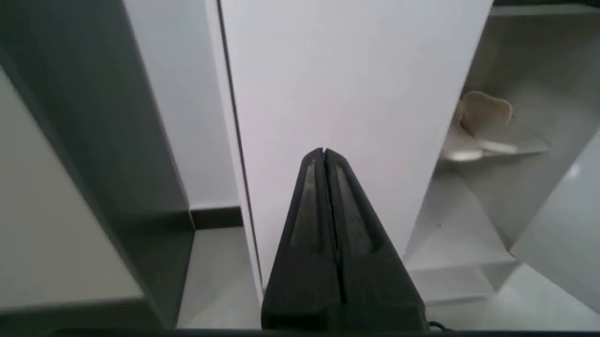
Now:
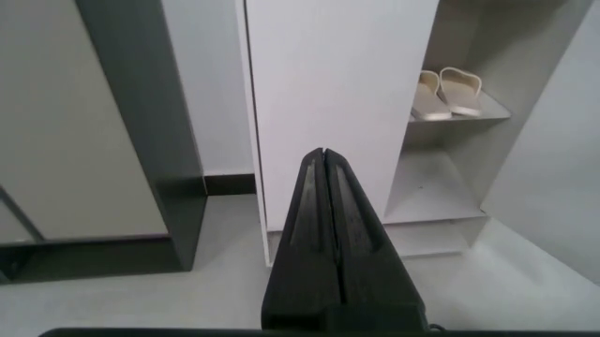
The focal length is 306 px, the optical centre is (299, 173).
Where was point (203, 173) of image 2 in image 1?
[189, 207]
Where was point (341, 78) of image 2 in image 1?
[353, 120]
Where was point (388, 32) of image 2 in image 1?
[415, 64]
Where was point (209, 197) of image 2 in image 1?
[197, 232]
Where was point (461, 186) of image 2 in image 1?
[485, 223]
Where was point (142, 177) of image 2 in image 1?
[108, 238]
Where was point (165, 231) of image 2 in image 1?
[141, 291]
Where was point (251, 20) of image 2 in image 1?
[235, 52]
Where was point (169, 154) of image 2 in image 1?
[144, 200]
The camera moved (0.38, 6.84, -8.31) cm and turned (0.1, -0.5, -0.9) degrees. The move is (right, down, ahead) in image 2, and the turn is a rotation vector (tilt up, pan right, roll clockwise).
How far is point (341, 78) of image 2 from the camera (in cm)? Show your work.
Same point in image 1: (353, 120)
Lens distortion: small
With the camera's turn undone = (353, 120) rotated by (-0.1, 0.5, 0.9) degrees = (357, 121)
Parallax in y = 121 - 78 = 43 px
Pixels from centre = 121 - 173 = -52 px
Depth = (focal length · move down - pixels from centre · move ahead) / parallax = (306 · 6.84 - (-52) · (-8.31)) / 43 = (2093.04 - 432.12) / 43 = 1660.92 / 43 = 38.6 cm
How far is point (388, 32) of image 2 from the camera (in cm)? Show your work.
Same point in image 1: (415, 64)
Lens distortion: small
With the camera's turn undone = (415, 64) rotated by (-0.1, 0.5, 0.9) degrees = (420, 66)
Parallax in y = 66 - 32 = 34 px
Pixels from centre = 66 - 173 = -107 px
Depth = (focal length · move down - pixels from centre · move ahead) / parallax = (306 · 6.84 - (-107) · (-8.31)) / 34 = (2093.04 - 889.17) / 34 = 1203.87 / 34 = 35.4 cm
